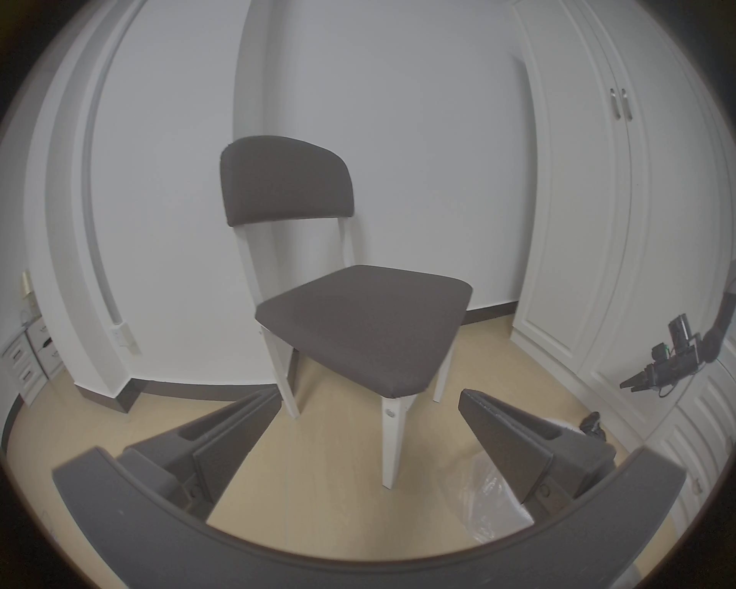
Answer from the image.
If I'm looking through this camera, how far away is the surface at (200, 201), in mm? ~372 mm
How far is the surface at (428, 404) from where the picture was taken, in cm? ~61.9 cm
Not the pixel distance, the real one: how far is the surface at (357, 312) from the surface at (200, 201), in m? ~0.477 m
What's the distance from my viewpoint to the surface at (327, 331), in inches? ~11.4 in
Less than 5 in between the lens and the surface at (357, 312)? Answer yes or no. no
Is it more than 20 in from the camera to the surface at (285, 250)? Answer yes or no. yes
